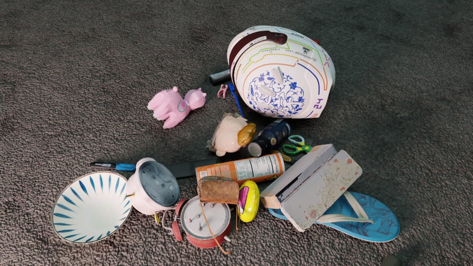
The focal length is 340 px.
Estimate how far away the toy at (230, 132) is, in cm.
87.1
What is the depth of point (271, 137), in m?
0.849
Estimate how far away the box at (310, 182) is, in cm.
77.1
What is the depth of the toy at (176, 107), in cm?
96.3
